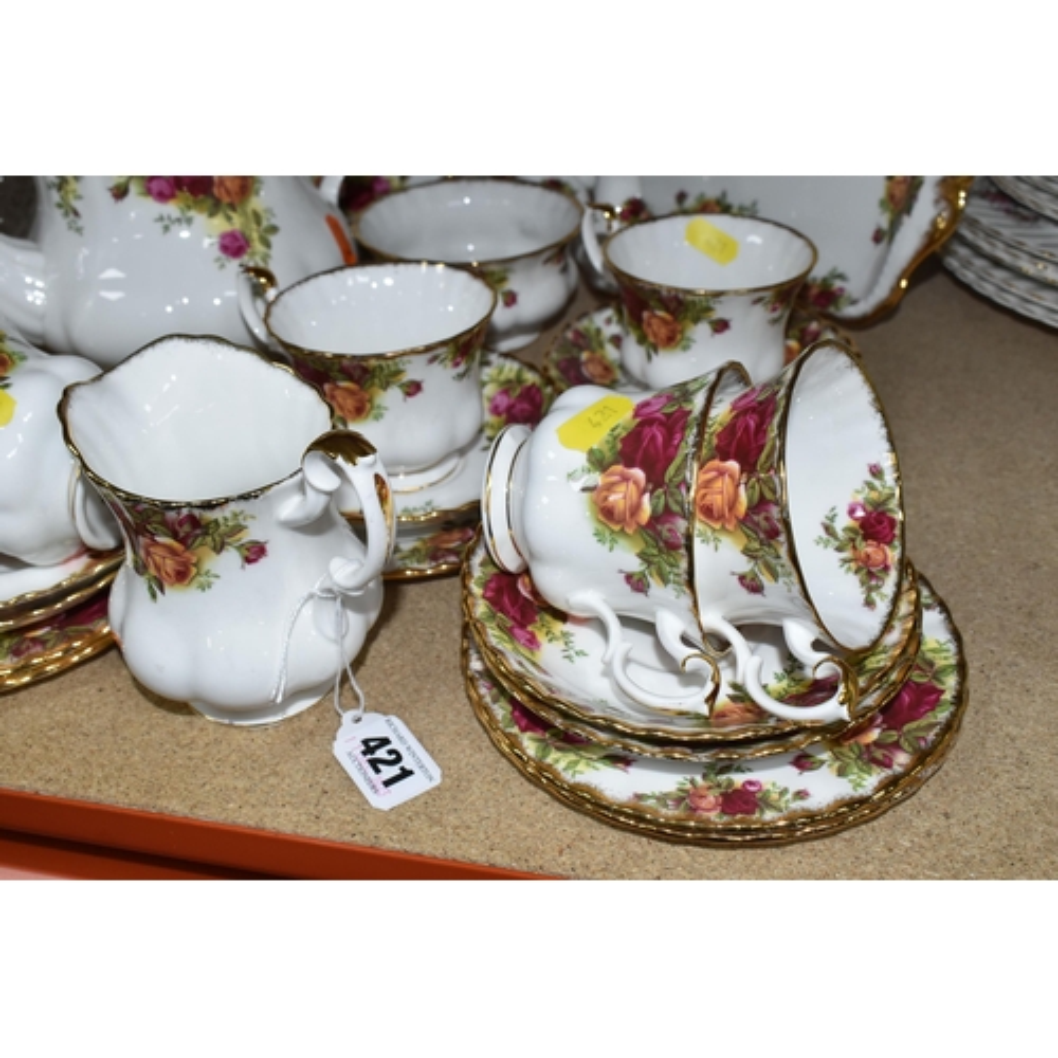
If you measured straight from the price tag at (384, 758) to the tag string at (341, 663) with a ruler, what would you get? Report lengths in cm. Round it. Use a full sentence.
A string stretched from the price tag at (384, 758) to the tag string at (341, 663) would measure 3 cm.

Give the depth of the tag string relative to the camera. Report lengths in cm. Round it. Use a full sentence.
Seen from the camera, the tag string lies at a depth of 57 cm.

Determine the length of the stack of plates at (705, 750). Report lengths in cm. Round it. Use a full sentence.
At full length, the stack of plates at (705, 750) measures close to 14 cm.

what depth is the price tag at (384, 758) at
Report lengths in cm. Round it. Use a full sentence.
From the viewpoint of this photo, the price tag at (384, 758) is 56 cm away.

If I'm looking through this camera, how far away is the stack of plates at (705, 750)? Report lengths in cm. Round it. Use a full sentence.
The range from the camera to the stack of plates at (705, 750) is 52 cm.

